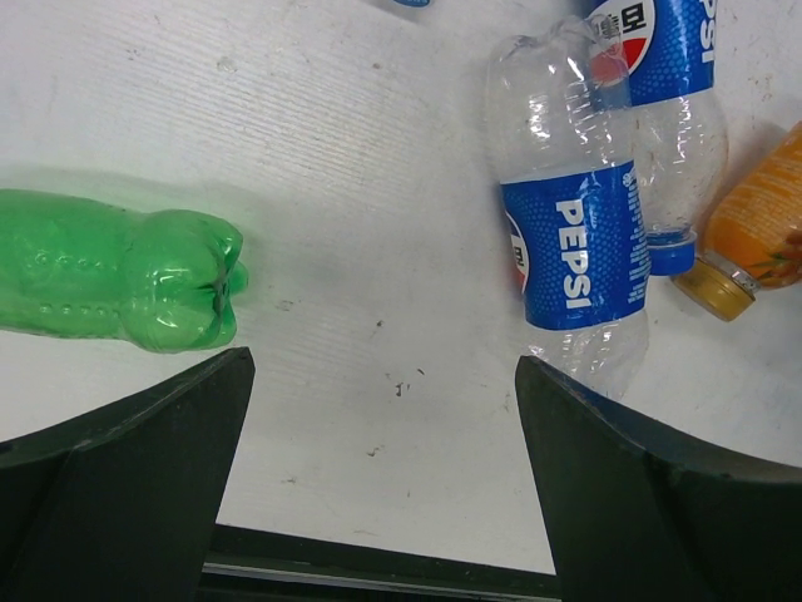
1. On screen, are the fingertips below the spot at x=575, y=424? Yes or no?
No
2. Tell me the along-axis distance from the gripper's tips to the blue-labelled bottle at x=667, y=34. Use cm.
15 centimetres
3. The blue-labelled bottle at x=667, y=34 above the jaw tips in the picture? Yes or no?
Yes
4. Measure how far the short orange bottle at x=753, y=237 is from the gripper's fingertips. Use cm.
23 centimetres
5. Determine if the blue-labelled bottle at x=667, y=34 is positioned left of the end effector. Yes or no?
No
